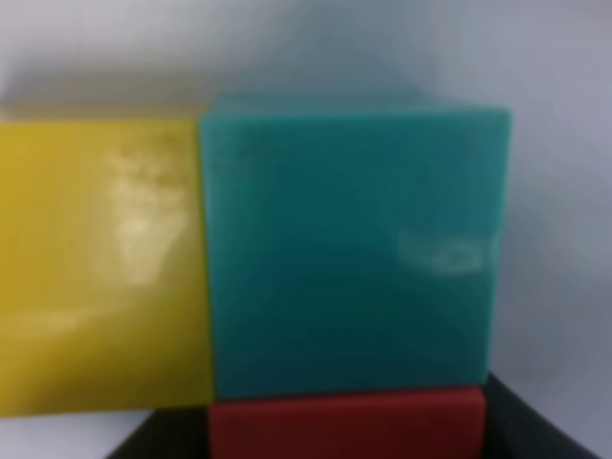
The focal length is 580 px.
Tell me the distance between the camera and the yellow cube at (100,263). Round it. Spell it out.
Nine centimetres
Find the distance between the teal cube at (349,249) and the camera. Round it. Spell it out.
Nine centimetres
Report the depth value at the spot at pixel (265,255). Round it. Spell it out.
Nine centimetres
